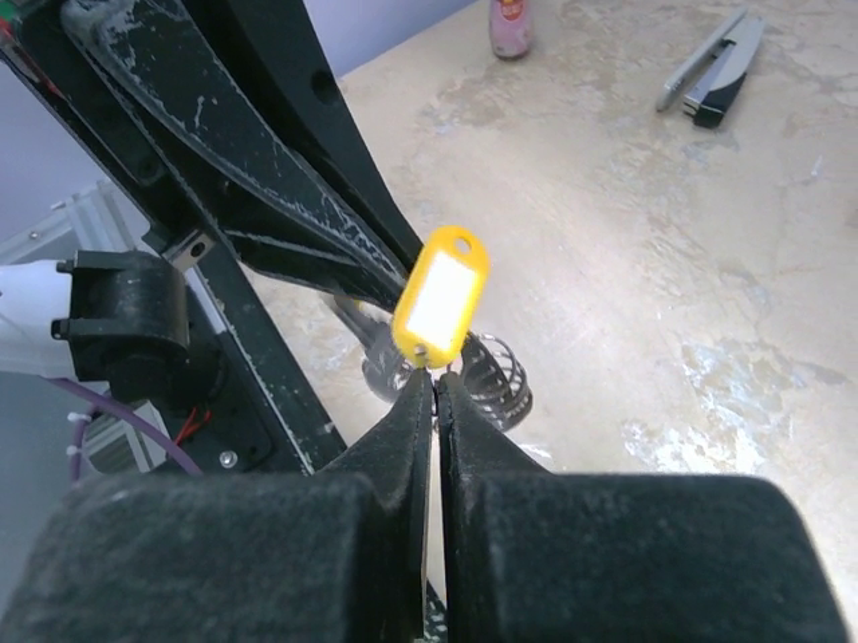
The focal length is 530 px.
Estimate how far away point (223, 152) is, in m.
0.129
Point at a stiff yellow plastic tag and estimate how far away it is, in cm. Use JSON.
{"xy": [439, 292], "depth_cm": 15.2}
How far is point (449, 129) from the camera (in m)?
0.560
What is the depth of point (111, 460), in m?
0.441
